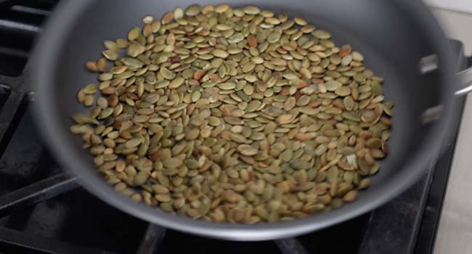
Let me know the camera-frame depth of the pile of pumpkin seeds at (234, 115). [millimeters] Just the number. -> 670
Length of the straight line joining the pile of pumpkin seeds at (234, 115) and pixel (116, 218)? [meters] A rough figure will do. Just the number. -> 0.10
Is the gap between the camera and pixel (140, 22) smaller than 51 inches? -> yes
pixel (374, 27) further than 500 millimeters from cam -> yes
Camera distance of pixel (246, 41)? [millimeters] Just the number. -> 719
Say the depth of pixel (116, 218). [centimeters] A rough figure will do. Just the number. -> 65
